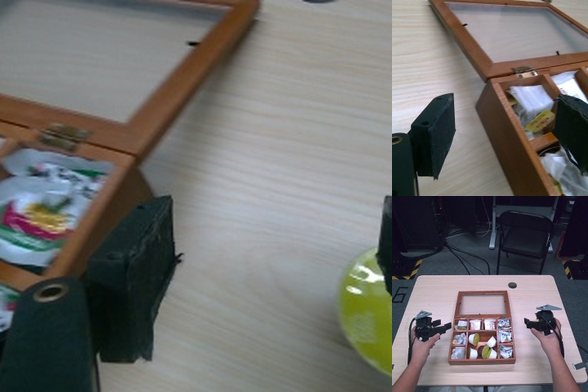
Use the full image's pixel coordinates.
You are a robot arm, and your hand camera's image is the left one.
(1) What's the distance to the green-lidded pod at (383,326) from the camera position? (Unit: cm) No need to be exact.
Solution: Around 12cm.
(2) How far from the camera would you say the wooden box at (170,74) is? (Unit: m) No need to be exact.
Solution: Roughly 0.22m from the viewpoint.
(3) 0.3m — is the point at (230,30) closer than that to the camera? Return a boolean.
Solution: True
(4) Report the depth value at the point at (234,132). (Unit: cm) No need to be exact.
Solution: Roughly 23cm from the viewpoint.
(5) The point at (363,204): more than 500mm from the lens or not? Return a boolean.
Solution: False
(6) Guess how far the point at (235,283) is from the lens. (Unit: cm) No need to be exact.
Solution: Estimated at 18cm.
